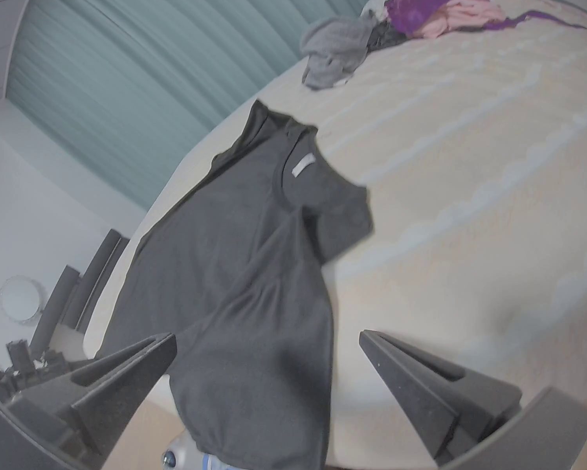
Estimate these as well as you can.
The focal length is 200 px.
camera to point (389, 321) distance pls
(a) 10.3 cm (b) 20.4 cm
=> a
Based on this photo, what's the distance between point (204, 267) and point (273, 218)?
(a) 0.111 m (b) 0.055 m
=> a
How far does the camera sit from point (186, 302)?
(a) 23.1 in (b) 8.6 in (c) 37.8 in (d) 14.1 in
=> b
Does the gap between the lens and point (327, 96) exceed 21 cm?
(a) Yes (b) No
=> a
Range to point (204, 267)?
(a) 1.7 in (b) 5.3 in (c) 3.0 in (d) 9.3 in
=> d
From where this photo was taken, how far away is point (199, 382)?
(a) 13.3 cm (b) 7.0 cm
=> a
